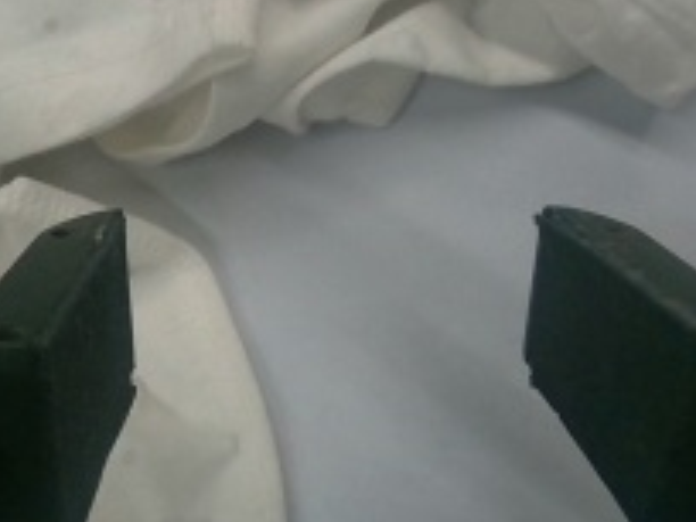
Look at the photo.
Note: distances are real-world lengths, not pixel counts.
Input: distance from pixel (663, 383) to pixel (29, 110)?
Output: 130 millimetres
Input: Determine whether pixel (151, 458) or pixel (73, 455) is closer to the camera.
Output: Pixel (73, 455)
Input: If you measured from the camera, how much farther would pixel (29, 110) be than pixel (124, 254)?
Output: 51 millimetres
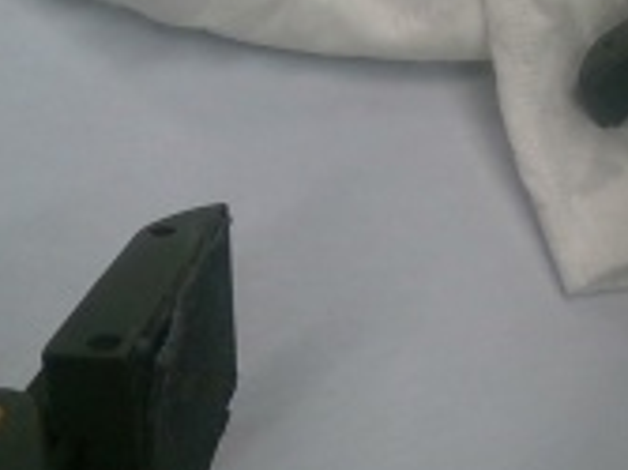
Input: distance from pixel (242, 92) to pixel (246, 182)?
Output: 22 millimetres
